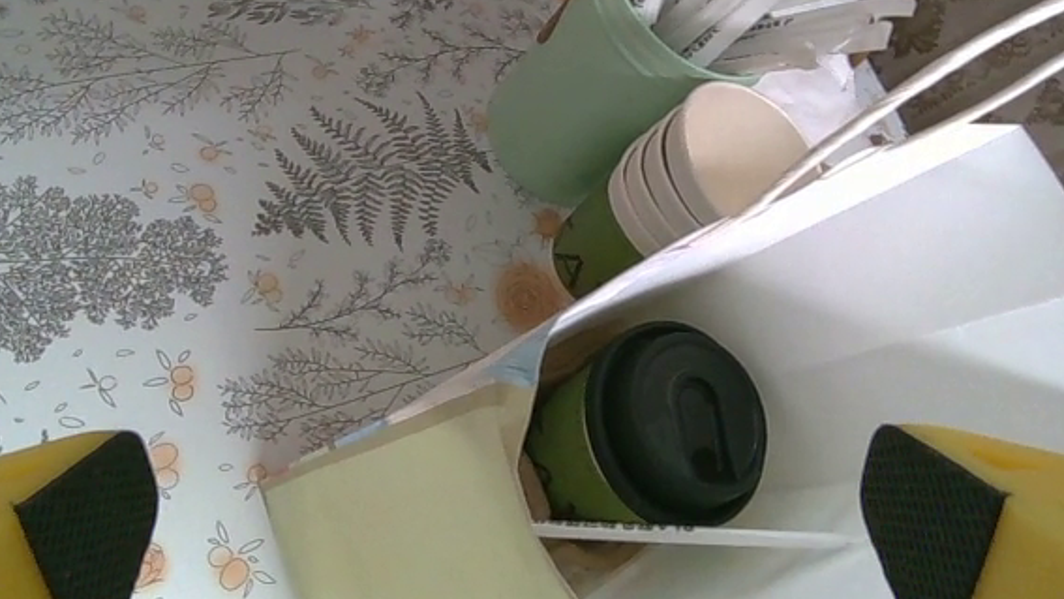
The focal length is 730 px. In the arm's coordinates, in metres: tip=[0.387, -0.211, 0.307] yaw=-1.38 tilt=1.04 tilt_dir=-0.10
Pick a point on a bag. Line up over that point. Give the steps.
Bag: at (937, 231)
Where the gripper would land: (223, 570)
Error right in the picture ≈ 0.202 m
Error up in the picture ≈ 0.102 m
Picture right, in the arm's axes = (cos(yaw), sin(yaw)) = (cos(-1.38), sin(-1.38)) = (0.190, -0.982)
Picture up, in the arm's axes = (-sin(yaw), cos(yaw)) = (0.982, 0.190)
Move = error right * picture right + error up * picture up = 0.202 * (0.190, -0.982) + 0.102 * (0.982, 0.190) = (0.139, -0.179) m
Target = tip + move = (0.387, -0.211) + (0.139, -0.179) = (0.526, -0.390) m
Distance to move = sqrt(0.139^2 + (-0.179)^2) = 0.227 m
Lined up before the move (within 0.02 m)? 0.227 >= 0.02, so no
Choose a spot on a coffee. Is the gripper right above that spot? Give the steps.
Coffee: at (646, 425)
Where the gripper would land: (223, 570)
Error right in the picture ≈ 0.139 m
Error up in the picture ≈ 0.049 m
Picture right, in the arm's axes = (cos(yaw), sin(yaw)) = (cos(-1.38), sin(-1.38)) = (0.190, -0.982)
Picture up, in the arm's axes = (-sin(yaw), cos(yaw)) = (0.982, 0.190)
Move = error right * picture right + error up * picture up = 0.139 * (0.190, -0.982) + 0.049 * (0.982, 0.190) = (0.075, -0.127) m
Target = tip + move = (0.387, -0.211) + (0.075, -0.127) = (0.462, -0.338) m
Distance to move = sqrt(0.075^2 + (-0.127)^2) = 0.147 m
Lined up (within 0.02 m)? 0.147 >= 0.02, so no
